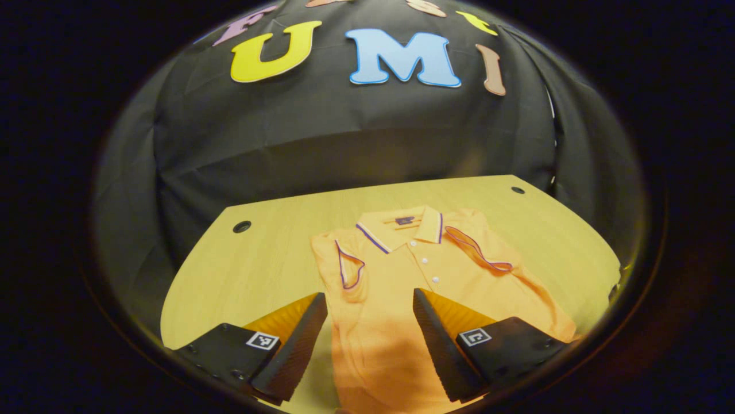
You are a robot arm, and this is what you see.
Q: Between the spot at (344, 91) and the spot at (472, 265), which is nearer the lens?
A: The spot at (472, 265)
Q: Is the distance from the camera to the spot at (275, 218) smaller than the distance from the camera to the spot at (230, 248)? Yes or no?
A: No
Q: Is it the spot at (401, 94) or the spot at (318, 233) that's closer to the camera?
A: The spot at (318, 233)
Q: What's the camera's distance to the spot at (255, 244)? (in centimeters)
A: 32.2 cm
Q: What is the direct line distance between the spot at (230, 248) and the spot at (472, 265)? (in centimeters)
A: 46.0 cm
